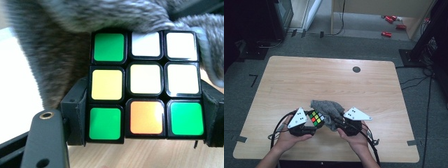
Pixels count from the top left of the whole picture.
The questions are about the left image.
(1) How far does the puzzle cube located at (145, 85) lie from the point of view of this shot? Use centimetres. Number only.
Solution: 8.4
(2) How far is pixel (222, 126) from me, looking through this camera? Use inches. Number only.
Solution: 2.8
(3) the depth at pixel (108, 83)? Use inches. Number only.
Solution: 3.4
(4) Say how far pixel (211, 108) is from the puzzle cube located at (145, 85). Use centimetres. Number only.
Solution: 3.5
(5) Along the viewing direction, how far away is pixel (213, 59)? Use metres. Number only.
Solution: 0.108
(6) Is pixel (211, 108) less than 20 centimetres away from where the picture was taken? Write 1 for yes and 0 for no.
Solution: 1
